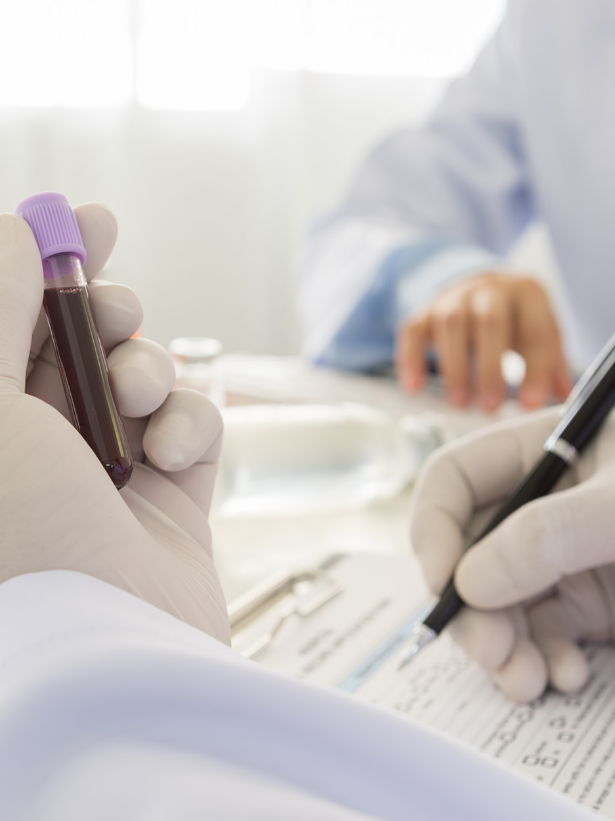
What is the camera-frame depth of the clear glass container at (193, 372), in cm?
65.9
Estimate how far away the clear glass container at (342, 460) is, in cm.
65.3
